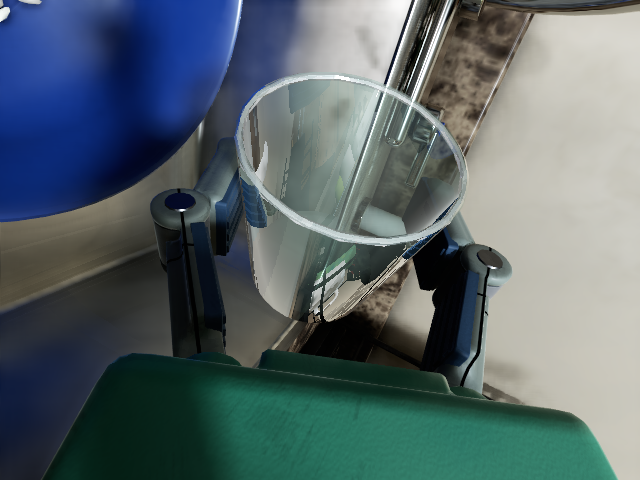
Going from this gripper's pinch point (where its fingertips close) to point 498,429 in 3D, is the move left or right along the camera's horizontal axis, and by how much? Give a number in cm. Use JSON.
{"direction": "right", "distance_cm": 1.9}

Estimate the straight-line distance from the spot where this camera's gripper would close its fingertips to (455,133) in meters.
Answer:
0.261

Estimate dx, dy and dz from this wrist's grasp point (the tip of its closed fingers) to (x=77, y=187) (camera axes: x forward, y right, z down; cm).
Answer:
(1.7, -11.4, -0.6)

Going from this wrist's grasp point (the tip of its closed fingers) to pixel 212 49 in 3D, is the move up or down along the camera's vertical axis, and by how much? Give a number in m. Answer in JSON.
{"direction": "up", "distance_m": 0.090}

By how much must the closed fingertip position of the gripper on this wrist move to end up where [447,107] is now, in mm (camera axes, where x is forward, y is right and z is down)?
(200, 124, -117)

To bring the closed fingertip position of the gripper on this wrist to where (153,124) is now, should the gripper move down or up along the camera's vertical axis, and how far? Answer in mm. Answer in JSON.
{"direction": "up", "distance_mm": 46}

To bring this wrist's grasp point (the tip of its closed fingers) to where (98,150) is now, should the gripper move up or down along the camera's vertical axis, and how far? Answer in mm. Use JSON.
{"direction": "up", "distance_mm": 27}

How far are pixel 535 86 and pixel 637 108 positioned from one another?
0.278 ft

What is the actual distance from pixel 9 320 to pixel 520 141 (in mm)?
450

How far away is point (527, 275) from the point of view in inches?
14.42

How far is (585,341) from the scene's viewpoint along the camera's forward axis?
365 mm

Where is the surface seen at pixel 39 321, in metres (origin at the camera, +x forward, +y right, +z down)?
(0.212, -0.186, 0.054)

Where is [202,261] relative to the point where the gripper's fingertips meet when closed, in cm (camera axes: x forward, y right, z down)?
(-5.1, -3.3, 2.2)

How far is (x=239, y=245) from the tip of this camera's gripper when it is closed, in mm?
214

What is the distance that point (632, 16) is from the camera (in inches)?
10.58

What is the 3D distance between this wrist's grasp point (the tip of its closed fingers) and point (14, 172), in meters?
0.133

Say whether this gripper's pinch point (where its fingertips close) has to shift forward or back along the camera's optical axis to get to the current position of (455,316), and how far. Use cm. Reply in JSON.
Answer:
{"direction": "back", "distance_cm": 4.6}

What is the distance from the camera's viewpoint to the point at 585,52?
0.942 ft

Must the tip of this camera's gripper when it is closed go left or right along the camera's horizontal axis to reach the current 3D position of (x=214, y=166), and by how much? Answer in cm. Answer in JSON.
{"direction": "left", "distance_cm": 4.0}

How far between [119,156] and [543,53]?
36.3 cm
